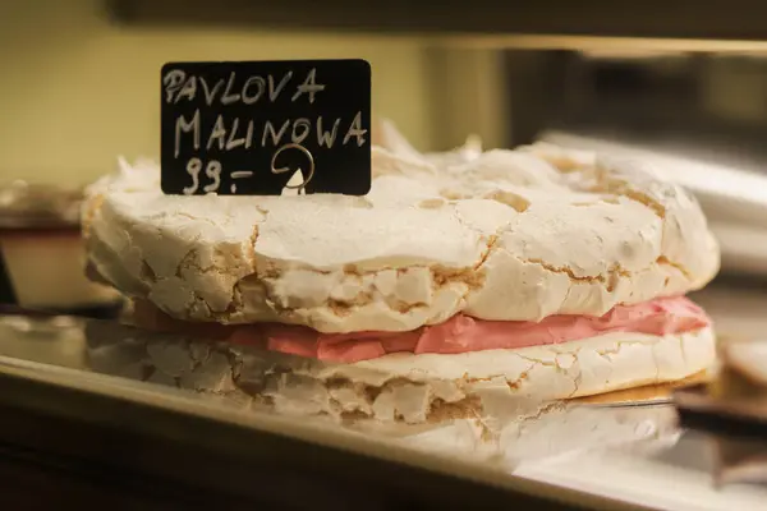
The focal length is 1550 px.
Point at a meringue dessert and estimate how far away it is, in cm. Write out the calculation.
Location: (431, 276)
Endpoints: (88, 256), (702, 286)
Apparent size = √((702 - 88)² + (286 - 256)²) = 615 px
Actual size ≈ 23.6 cm
Distance = focal length · actual size / apparent size = 1550 · 23.6 / 615 = 59.5 cm
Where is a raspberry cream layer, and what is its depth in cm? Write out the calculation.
Location: (455, 331)
Endpoints: (141, 323), (708, 320)
Apparent size = √((708 - 141)² + (323 - 320)²) = 567 px
Actual size ≈ 21.7 cm
Distance = focal length · actual size / apparent size = 1550 · 21.7 / 567 = 59.3 cm
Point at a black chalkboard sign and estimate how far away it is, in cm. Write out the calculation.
Location: (266, 127)
Endpoints: (161, 129), (368, 124)
Apparent size = √((368 - 161)² + (129 - 124)²) = 207 px
Actual size ≈ 8.2 cm
Distance = focal length · actual size / apparent size = 1550 · 8.2 / 207 = 61.4 cm
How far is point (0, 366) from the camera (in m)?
0.55
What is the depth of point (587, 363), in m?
0.60
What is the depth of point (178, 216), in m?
0.61
